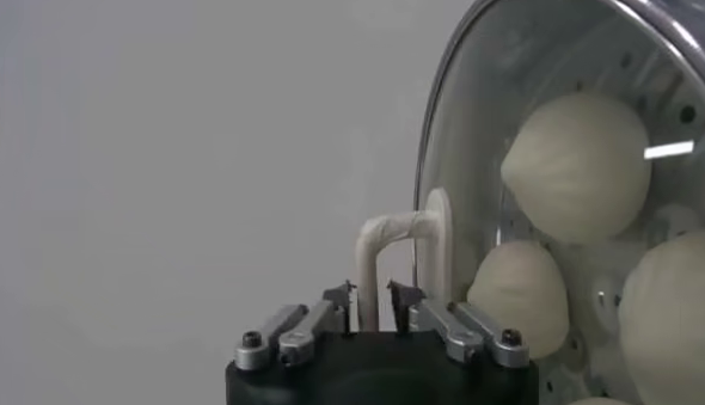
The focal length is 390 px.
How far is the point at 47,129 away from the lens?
0.487 m

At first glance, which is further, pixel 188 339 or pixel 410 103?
pixel 410 103

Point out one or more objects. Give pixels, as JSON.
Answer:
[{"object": "smooth cream-white baozi", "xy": [577, 166]}]

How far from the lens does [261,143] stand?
1.665 feet

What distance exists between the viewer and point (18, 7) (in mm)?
494

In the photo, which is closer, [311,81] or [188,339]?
[188,339]

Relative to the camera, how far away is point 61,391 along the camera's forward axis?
0.460m

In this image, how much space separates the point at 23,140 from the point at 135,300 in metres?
0.246

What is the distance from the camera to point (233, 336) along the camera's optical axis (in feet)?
1.589

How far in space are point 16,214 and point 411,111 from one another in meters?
0.512

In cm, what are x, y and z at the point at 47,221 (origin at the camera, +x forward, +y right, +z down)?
(47.6, -37.6, 2.3)

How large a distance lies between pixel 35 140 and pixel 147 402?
35.2cm

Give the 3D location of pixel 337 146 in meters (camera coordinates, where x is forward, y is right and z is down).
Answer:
(0.516, -0.020, -0.074)

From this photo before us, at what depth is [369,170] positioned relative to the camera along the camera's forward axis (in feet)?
1.700

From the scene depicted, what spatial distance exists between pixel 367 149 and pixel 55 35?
42.7 centimetres

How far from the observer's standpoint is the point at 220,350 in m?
0.481

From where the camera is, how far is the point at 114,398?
46.3 centimetres
